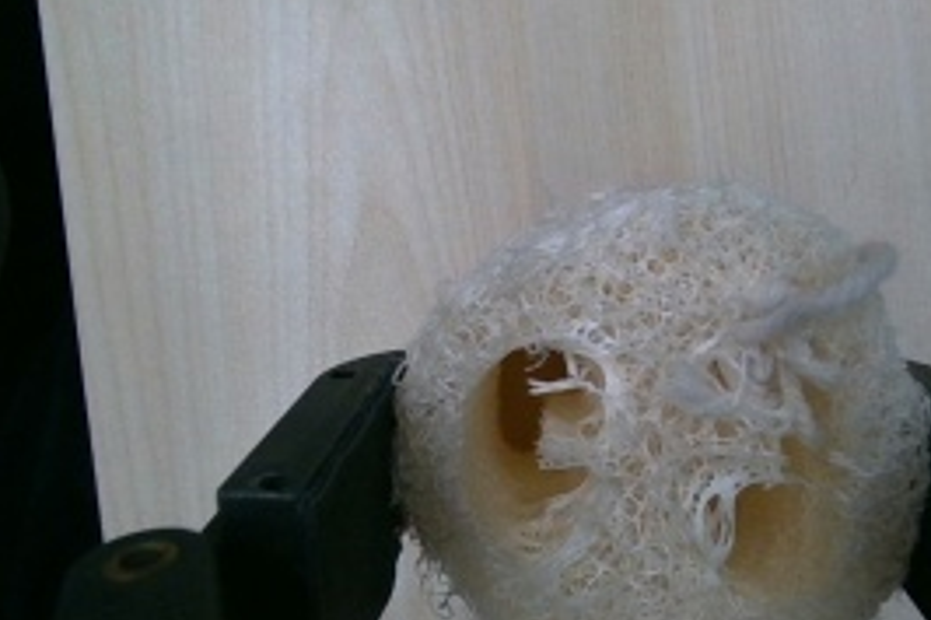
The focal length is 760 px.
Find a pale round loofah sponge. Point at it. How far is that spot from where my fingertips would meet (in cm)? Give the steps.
Where the fingertips would meet: at (622, 390), depth ≈ 11.2 cm
Pale round loofah sponge: at (663, 408), depth ≈ 7.0 cm
Ahead = object depth - fingertip depth = 7.0 - 11.2 = -4.2 cm
Right of the fingertips ≈ 0.0 cm
Down from the fingertips ≈ -0.1 cm
Distance = sqrt(ahead^2 + right^2 + down^2) = sqrt((-4.2)^2 + 0.0^2 + (-0.1)^2) = 4.2 cm
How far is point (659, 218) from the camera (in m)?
0.068
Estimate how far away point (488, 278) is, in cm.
7.1
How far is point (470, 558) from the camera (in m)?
0.077
